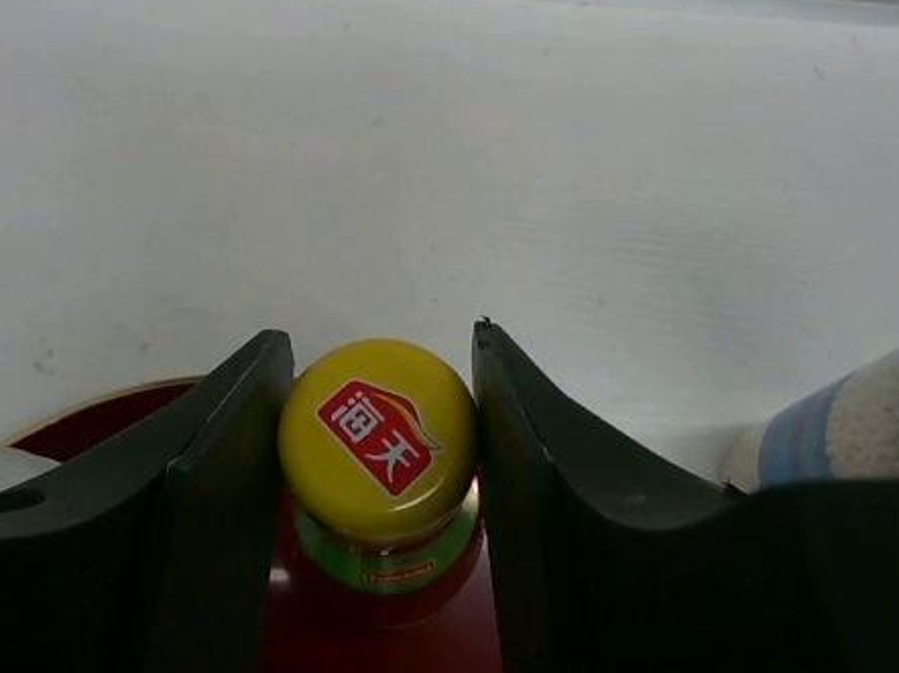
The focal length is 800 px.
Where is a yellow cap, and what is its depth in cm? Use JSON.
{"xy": [379, 417], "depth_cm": 12.9}
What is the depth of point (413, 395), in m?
0.131
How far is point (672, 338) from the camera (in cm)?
33.7
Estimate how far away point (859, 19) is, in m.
0.408
